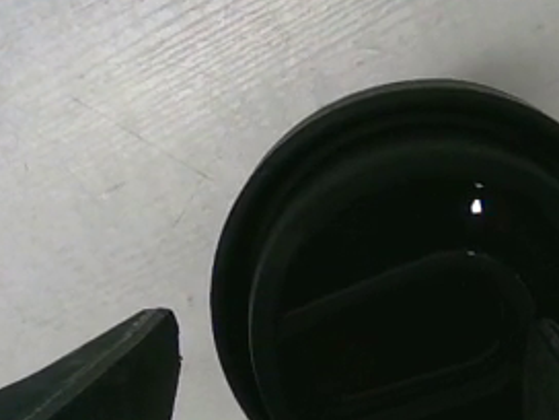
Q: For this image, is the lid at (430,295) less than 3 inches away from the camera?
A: no
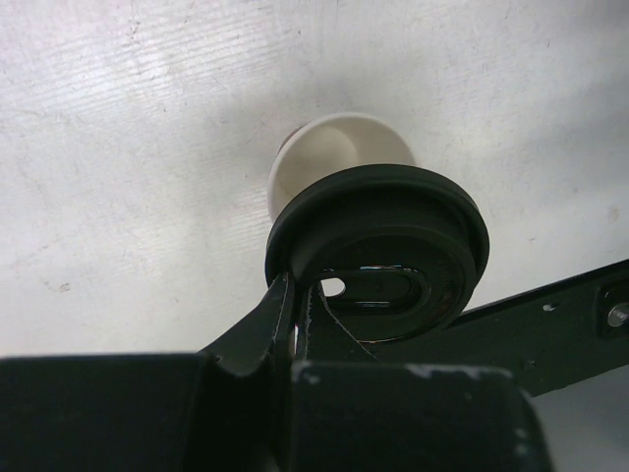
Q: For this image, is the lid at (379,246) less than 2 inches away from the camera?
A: no
